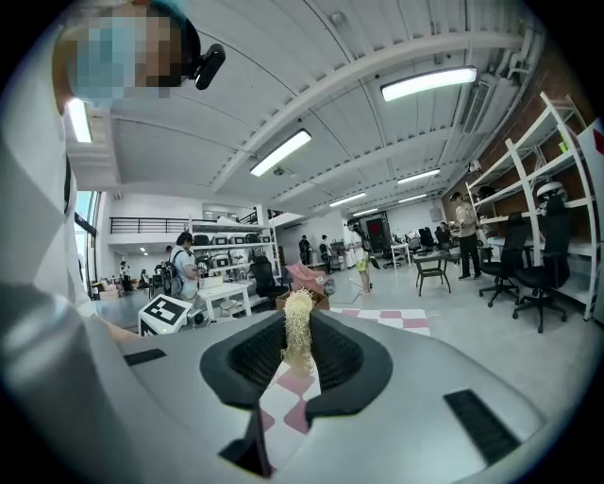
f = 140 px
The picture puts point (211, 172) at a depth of 2.51 metres.
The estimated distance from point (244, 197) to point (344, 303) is 3.63 metres.
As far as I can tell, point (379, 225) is 5.15 metres from the camera.
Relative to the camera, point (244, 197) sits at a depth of 3.77 metres.
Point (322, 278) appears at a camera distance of 2.92 metres.
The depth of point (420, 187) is 4.37 metres.
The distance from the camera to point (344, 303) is 2.53 metres.
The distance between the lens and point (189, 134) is 1.44 metres.
